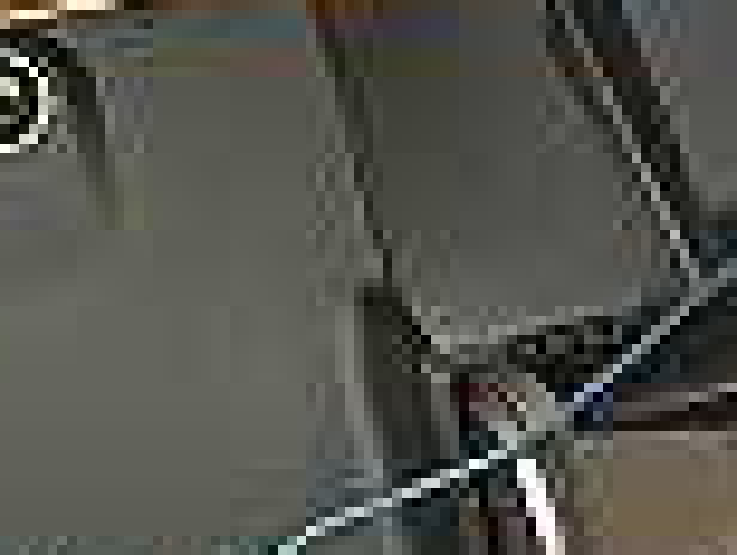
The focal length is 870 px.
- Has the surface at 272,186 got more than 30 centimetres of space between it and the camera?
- Yes
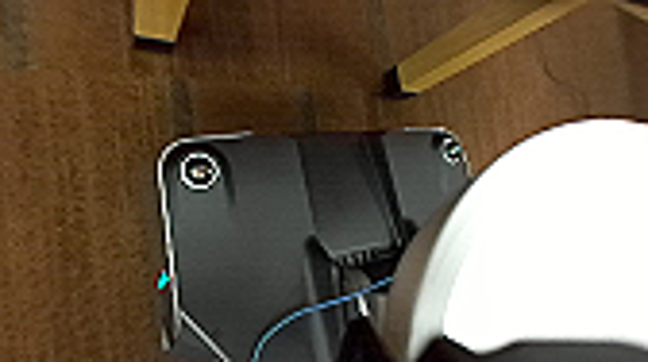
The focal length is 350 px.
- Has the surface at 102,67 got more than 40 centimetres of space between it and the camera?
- Yes
